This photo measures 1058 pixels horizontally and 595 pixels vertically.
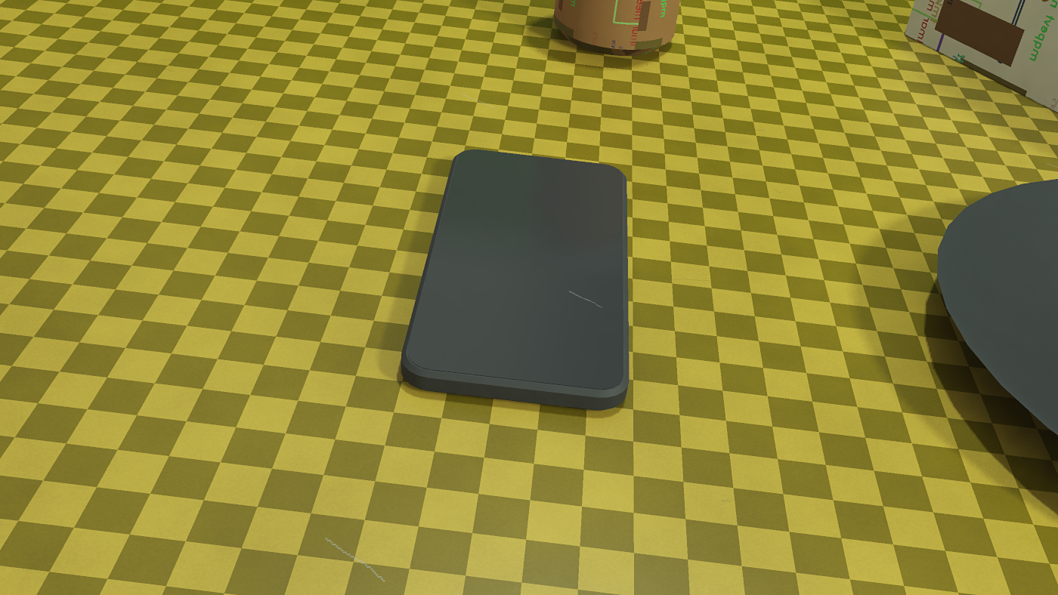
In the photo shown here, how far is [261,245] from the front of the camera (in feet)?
1.263

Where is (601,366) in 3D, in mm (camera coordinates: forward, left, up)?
(334, -22, -21)

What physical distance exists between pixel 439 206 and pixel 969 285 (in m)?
0.195

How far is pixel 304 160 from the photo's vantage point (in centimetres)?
43.8

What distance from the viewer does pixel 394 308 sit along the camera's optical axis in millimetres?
362

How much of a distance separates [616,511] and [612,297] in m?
0.090

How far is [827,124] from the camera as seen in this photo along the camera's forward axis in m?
0.512

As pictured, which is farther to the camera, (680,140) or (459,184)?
(680,140)

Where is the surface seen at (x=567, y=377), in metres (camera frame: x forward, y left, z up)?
(0.329, -0.012, -0.024)

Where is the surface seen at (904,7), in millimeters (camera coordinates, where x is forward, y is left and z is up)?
(657, -229, 177)

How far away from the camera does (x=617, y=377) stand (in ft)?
1.085

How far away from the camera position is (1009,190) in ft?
1.409

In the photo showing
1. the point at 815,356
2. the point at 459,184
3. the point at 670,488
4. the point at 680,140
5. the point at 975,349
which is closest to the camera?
the point at 670,488

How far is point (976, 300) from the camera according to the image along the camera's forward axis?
0.370m

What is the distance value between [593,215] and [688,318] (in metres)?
0.060

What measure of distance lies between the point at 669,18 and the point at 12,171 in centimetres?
31.7

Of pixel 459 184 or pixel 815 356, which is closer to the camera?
pixel 815 356

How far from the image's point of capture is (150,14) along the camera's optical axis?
1.779ft

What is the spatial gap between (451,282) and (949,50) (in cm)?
37.0

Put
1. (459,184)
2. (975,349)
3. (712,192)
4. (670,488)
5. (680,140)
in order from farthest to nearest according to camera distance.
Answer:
(680,140) → (712,192) → (459,184) → (975,349) → (670,488)

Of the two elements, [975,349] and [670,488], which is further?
[975,349]

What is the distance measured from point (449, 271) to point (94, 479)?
0.436 ft

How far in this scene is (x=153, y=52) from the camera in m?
0.507
